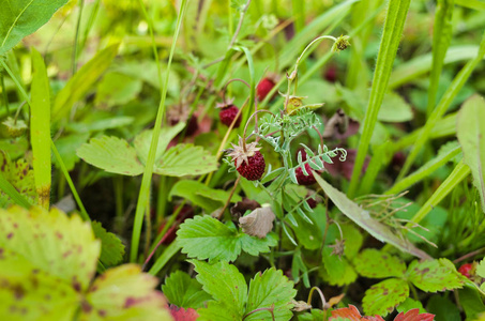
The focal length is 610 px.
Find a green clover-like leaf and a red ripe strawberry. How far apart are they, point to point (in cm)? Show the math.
Green clover-like leaf: at (218, 240), depth: about 29.7 cm
Red ripe strawberry: at (248, 161), depth: about 27.7 cm
Gap across the image: about 4.1 cm
Depth gap = 29.7 - 27.7 = 2.0 cm
Total distance = sqrt(gap across the image^2 + depth gap^2) = sqrt(4.1^2 + 2.0^2) = 4.6 cm
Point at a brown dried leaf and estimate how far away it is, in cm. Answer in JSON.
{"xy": [258, 223], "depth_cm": 29.1}
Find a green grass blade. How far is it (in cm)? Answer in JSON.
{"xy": [41, 130], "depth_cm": 28.4}
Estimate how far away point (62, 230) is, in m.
0.233
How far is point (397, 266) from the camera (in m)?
0.319
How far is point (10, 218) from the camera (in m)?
0.235
